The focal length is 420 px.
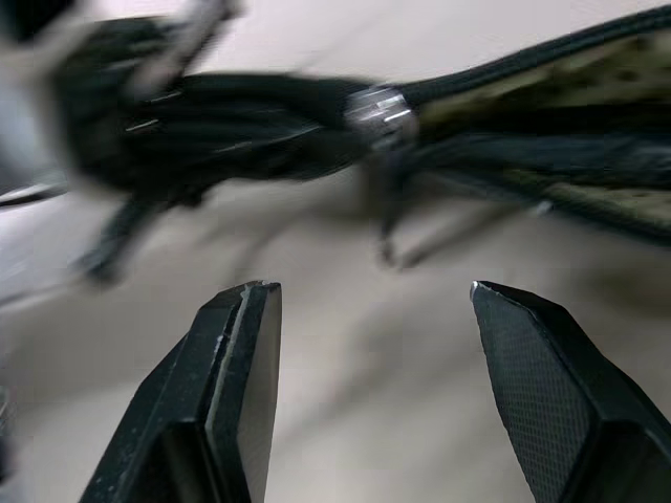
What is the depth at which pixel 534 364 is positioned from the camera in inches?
2.86

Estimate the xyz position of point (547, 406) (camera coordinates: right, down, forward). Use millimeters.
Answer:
(36, 26, 68)

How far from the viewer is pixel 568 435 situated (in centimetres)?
6.3

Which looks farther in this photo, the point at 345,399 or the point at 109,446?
the point at 345,399

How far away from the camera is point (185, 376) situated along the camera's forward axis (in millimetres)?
61

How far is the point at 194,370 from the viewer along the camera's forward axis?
6.2cm

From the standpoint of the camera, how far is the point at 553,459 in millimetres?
67

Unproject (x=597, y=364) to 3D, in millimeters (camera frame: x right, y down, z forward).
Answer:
(42, 18, 64)

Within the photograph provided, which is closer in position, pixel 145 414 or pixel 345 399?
pixel 145 414

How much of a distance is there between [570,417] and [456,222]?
0.110 meters

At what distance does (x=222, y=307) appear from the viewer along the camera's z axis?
75 mm

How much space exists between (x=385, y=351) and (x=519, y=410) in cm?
6.7

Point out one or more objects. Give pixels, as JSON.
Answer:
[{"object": "metal zipper slider", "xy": [380, 108]}]

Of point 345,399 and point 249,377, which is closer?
point 249,377

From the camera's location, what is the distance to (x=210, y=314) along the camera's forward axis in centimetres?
7.3

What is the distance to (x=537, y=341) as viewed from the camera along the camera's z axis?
2.81 inches

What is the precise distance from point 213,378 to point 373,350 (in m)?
0.092
